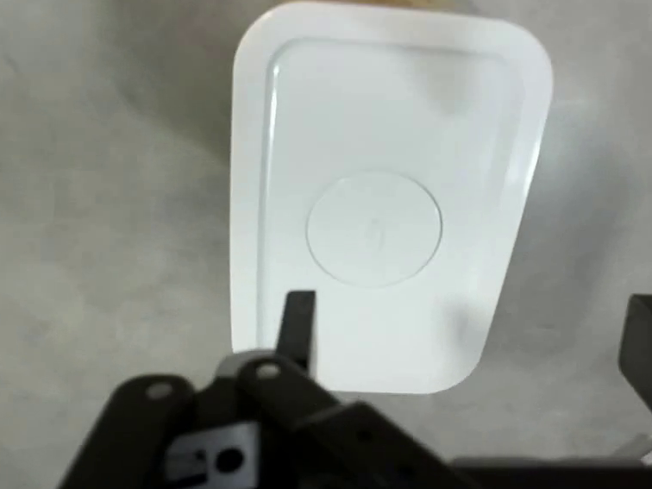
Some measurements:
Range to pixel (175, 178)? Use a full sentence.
Pixel (175, 178) has a depth from the camera of 40.2 centimeters.
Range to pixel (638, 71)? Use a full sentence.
Pixel (638, 71) has a depth from the camera of 36.2 centimeters.
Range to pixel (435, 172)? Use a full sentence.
Pixel (435, 172) has a depth from the camera of 21.8 centimeters.
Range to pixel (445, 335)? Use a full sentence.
Pixel (445, 335) has a depth from the camera of 25.7 centimeters.
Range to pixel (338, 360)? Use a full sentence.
Pixel (338, 360) has a depth from the camera of 26.3 centimeters.
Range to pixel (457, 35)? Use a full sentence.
Pixel (457, 35) has a depth from the camera of 19.2 centimeters.
